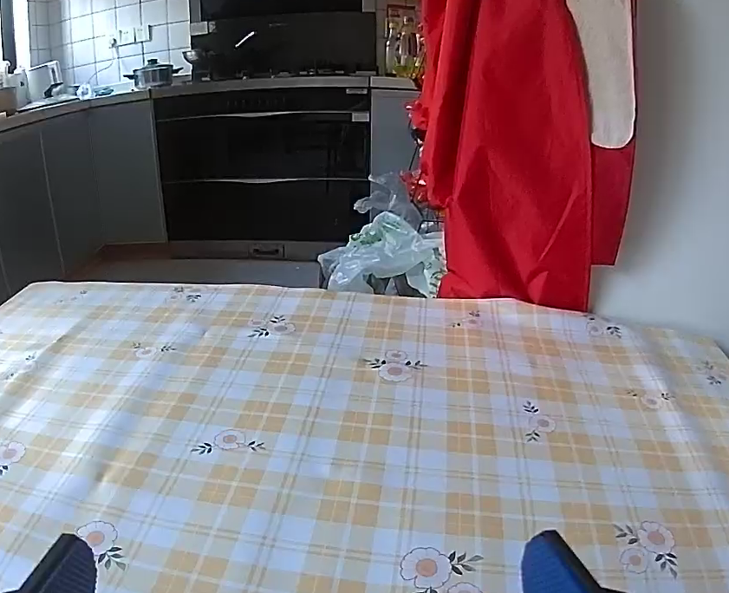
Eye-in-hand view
Of the point at (703, 220) and the point at (98, 127), the one nearer the lens is the point at (703, 220).
The depth of the red garment seen at (517, 94) is 661 millimeters.
A string stretched from the point at (98, 127) to the red garment seen at (517, 94) would measure 2032 millimeters.
Of the point at (660, 263) and the point at (691, 469), the camera is farther from the point at (660, 263).
